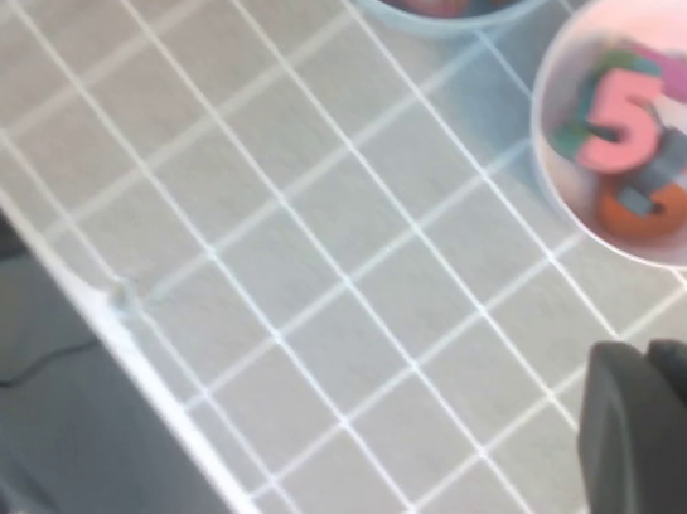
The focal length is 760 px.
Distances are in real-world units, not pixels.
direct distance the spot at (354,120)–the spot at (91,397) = 0.482 m.
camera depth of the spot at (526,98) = 0.334 m.
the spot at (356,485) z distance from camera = 0.319 m.
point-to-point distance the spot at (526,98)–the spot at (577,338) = 0.106 m.
